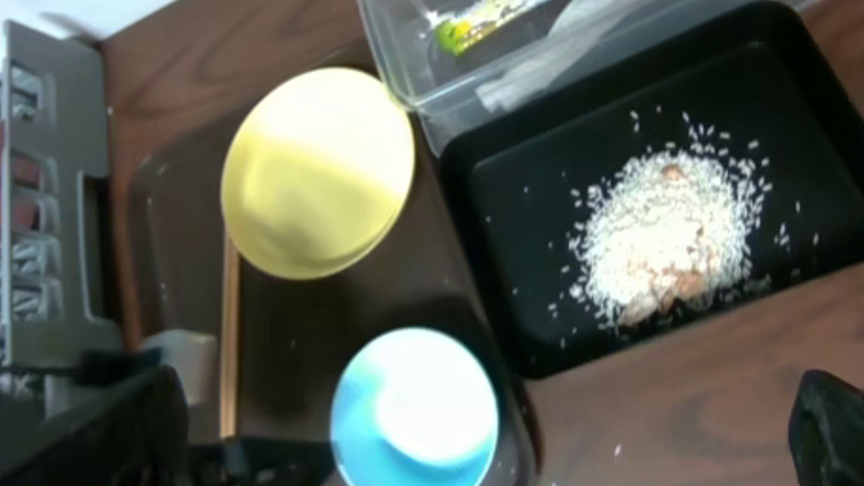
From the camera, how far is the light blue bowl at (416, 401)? The distance between the lens and the light blue bowl is 448mm.
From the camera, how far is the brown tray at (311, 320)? The distance between the lens and the brown tray is 501mm.
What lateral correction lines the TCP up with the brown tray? The side-to-side move that centers the gripper on the brown tray is 141mm left.
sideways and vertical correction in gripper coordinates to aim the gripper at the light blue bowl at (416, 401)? Aligning the claw with the light blue bowl at (416, 401) in gripper coordinates takes 48mm left and 251mm down.
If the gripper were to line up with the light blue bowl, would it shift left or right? To bring the tool in line with the light blue bowl, nudge it left.
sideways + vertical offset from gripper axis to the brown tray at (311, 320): Aligning the claw with the brown tray at (311, 320) in the gripper's own frame takes 141mm left and 228mm down.
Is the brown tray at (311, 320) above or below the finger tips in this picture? In the picture, the brown tray at (311, 320) is above the finger tips.
